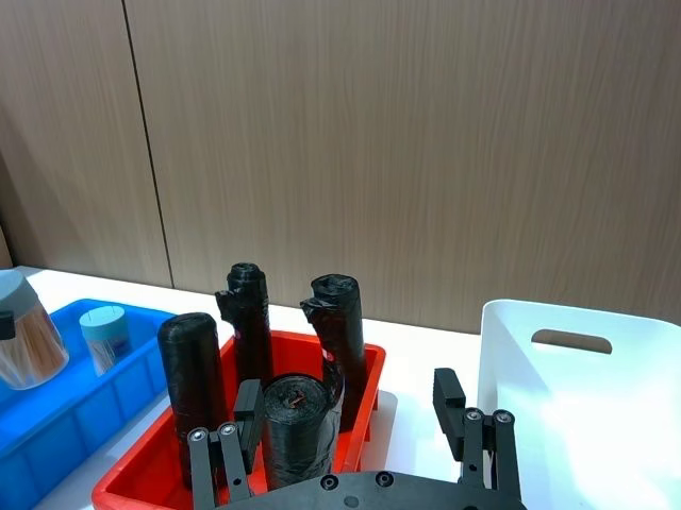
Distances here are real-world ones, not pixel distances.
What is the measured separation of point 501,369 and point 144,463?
14.99 inches

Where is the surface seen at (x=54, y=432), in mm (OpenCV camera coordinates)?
(-248, 156, 364)

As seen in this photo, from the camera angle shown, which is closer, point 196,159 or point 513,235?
point 513,235

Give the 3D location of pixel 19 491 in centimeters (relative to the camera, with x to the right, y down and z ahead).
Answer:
(-26.1, 19.4, 34.2)

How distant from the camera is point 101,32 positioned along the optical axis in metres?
0.615

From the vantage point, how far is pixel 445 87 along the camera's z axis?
510 mm

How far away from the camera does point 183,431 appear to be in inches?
13.53

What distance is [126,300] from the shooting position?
28.54 inches

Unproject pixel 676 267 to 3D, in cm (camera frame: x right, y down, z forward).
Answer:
(41.0, 1.4, 50.3)

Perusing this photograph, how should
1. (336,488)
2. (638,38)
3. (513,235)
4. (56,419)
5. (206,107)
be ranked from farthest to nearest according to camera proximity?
(206,107), (513,235), (638,38), (56,419), (336,488)

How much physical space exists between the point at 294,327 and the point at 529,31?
0.491 metres

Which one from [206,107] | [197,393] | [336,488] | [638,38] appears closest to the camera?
[336,488]

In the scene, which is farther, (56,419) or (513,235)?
(513,235)

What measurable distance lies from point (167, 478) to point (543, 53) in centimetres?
57.6

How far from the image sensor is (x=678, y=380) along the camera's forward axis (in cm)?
40.4

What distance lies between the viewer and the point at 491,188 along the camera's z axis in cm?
53.6

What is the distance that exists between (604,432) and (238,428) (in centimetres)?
44.3

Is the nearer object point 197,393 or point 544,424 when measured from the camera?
point 197,393

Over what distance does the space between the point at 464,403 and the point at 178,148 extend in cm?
62.9

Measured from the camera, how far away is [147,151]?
26.41 inches

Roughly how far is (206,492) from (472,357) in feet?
1.654

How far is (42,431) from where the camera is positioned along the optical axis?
0.350 meters

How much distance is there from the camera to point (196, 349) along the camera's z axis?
0.319 meters
